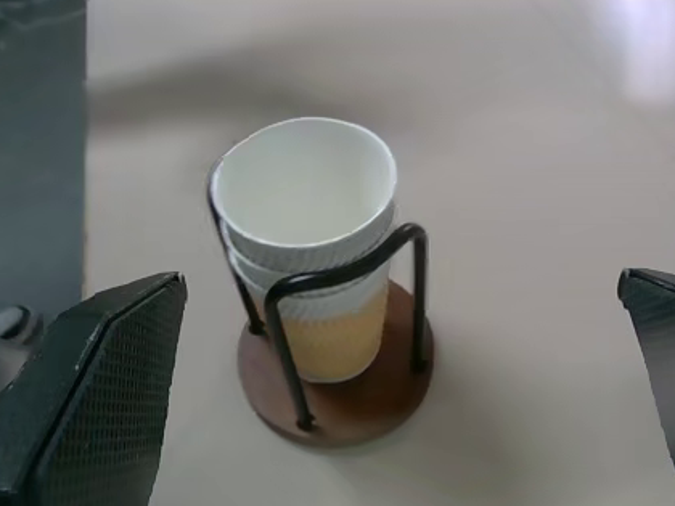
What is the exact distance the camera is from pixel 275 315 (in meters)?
0.244

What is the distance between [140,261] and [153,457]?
323 millimetres

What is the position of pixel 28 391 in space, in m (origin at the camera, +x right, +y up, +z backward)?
(-0.033, -0.015, -0.067)

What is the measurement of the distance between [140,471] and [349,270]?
157 millimetres

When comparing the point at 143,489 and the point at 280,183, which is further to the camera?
the point at 280,183

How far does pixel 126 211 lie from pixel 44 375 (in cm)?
37.2

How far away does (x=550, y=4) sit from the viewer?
1.744 ft

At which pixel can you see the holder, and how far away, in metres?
(335, 400), 0.313 metres

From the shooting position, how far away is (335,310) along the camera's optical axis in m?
0.256

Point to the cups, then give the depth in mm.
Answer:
(306,208), 253 mm

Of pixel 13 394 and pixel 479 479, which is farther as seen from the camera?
pixel 479 479

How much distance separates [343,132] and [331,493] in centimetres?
16.3

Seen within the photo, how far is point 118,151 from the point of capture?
0.461m

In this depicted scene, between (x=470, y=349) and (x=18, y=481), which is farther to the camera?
(x=470, y=349)

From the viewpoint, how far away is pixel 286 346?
0.858 feet

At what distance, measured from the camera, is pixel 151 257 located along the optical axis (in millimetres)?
394

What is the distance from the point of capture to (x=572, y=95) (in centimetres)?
45.2

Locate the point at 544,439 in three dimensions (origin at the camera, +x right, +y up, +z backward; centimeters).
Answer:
(9.5, -8.6, -29.4)

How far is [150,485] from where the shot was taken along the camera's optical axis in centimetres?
8.4
